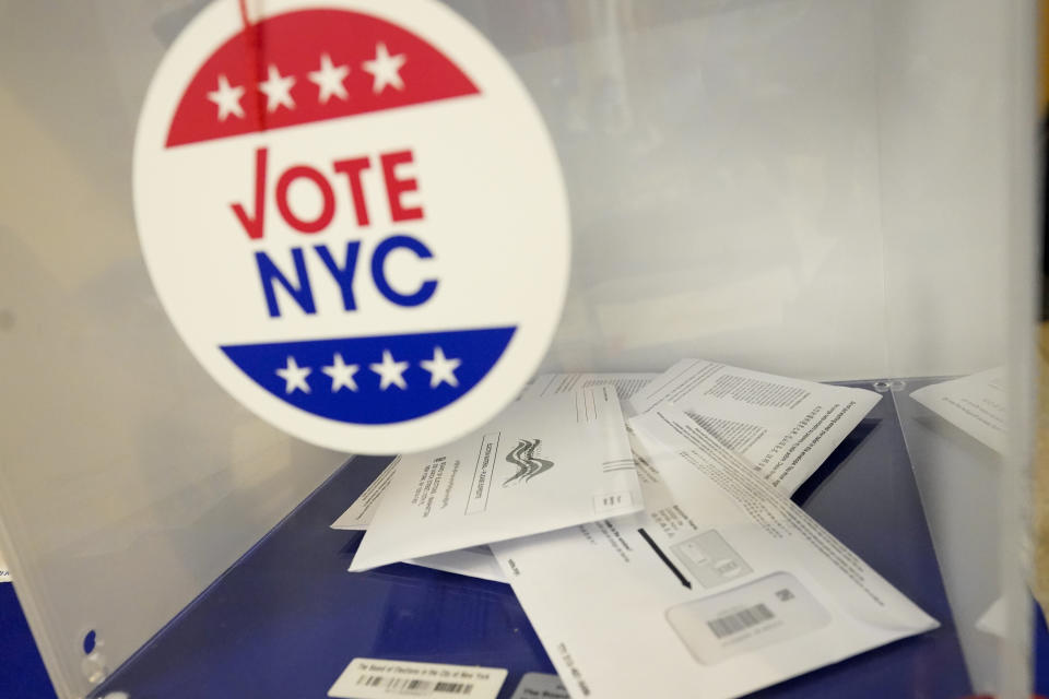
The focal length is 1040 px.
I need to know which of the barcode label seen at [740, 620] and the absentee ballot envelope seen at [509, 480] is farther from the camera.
the absentee ballot envelope
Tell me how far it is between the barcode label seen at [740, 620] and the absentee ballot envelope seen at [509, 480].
about 208 millimeters
